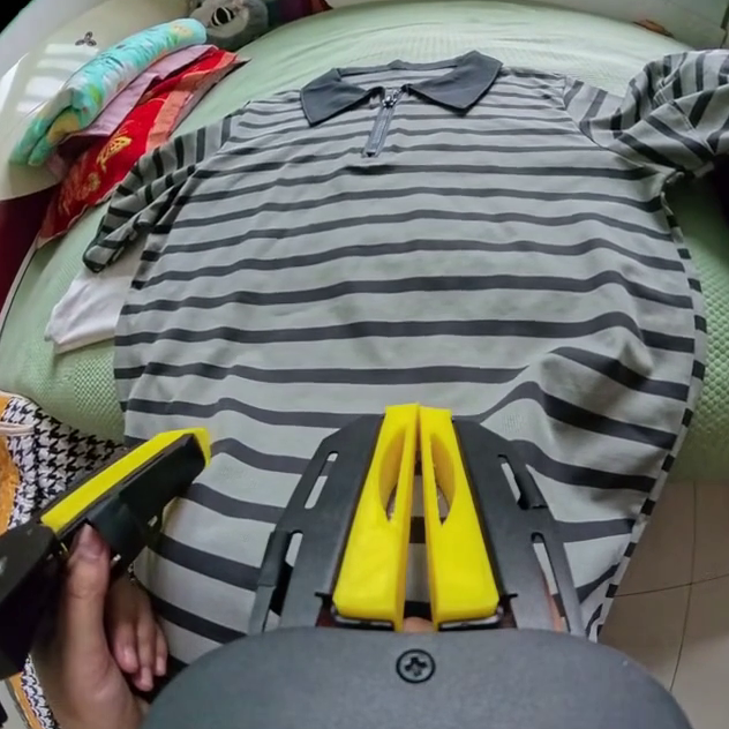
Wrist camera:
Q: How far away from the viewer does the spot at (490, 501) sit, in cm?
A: 7.1
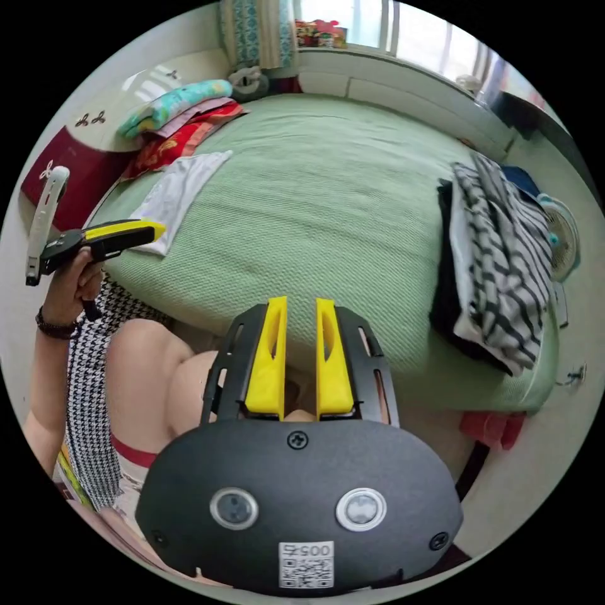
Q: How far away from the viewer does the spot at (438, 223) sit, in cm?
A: 27.3
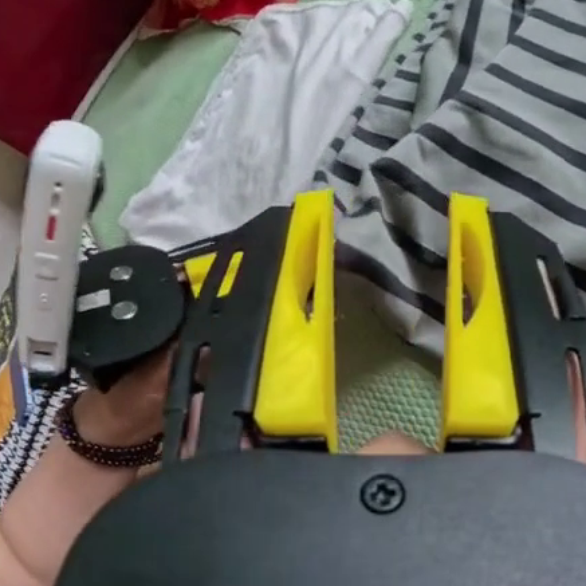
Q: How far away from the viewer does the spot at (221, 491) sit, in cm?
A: 5.7
